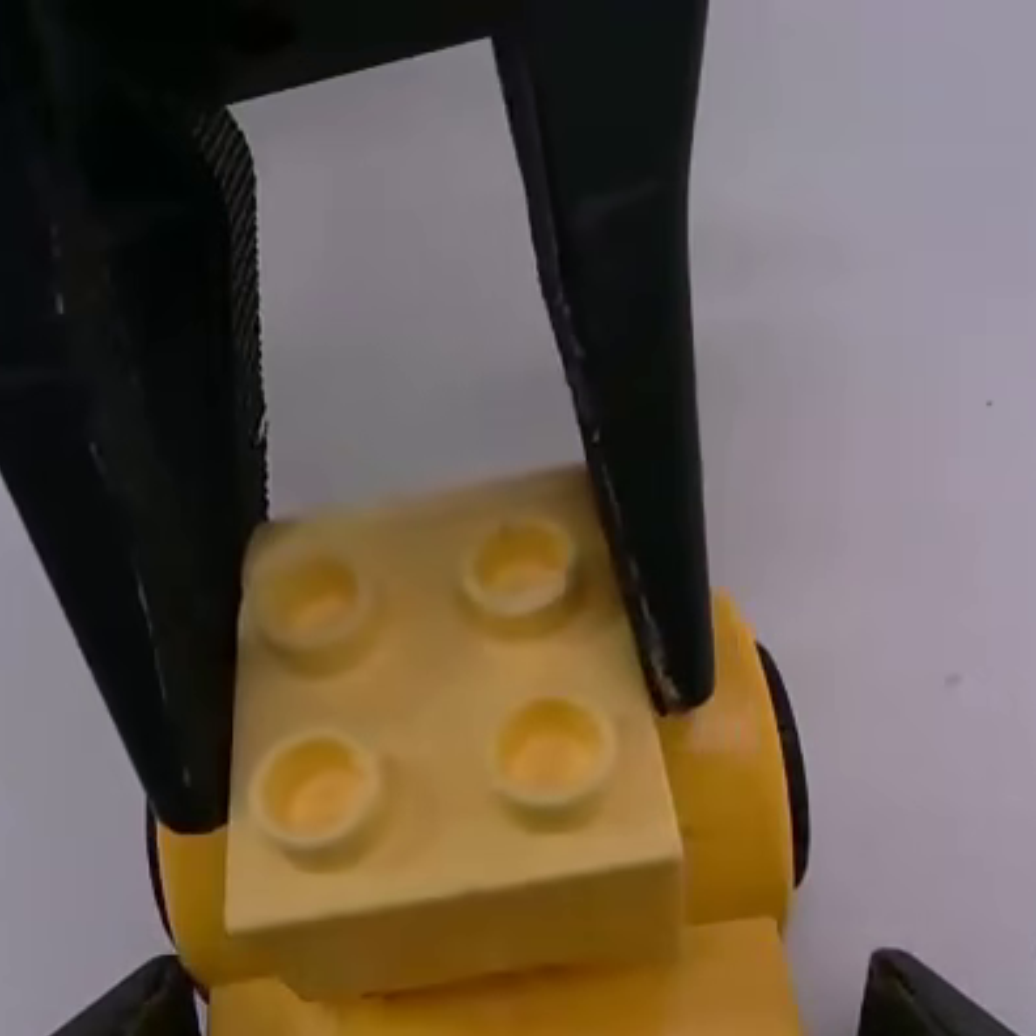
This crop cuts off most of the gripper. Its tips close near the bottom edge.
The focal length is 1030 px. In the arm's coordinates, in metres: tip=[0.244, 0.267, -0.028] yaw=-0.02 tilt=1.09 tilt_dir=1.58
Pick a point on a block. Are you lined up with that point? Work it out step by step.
Block: pixel (453, 812)
Going straight down, the gripper lands at: (536, 1016)
Error right in the image ≈ -0.004 m
Error up in the image ≈ 0.007 m
Image right, in the arm's axes = (cos(yaw), sin(yaw)) = (cos(-0.02), sin(-0.02)) = (1.000, -0.020)
Image up, in the arm's axes = (-sin(yaw), cos(yaw)) = (0.020, 1.000)
Move = error right * image right + error up * image up = -0.004 * (1.000, -0.020) + 0.007 * (0.020, 1.000) = (-0.004, 0.007) m
New position = tip + move = (0.244, 0.267) + (-0.004, 0.007) = (0.240, 0.274) m
Length of the move = sqrt((-0.004)^2 + 0.007^2) = 0.008 m
Lined up (within 0.02 m)? 0.008 < 0.02, so yes
